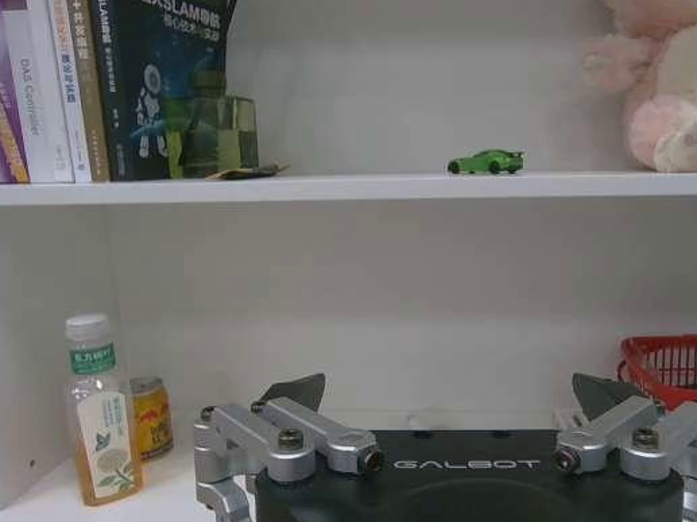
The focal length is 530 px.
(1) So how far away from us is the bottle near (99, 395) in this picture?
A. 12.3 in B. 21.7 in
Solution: B
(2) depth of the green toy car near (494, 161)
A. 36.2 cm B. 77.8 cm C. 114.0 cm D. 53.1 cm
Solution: D
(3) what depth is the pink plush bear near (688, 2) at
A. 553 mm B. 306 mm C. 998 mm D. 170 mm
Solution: A
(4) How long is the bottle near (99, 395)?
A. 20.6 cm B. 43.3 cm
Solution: A
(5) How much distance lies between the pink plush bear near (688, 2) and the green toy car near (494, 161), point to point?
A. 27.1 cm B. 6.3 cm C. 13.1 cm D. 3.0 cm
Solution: A
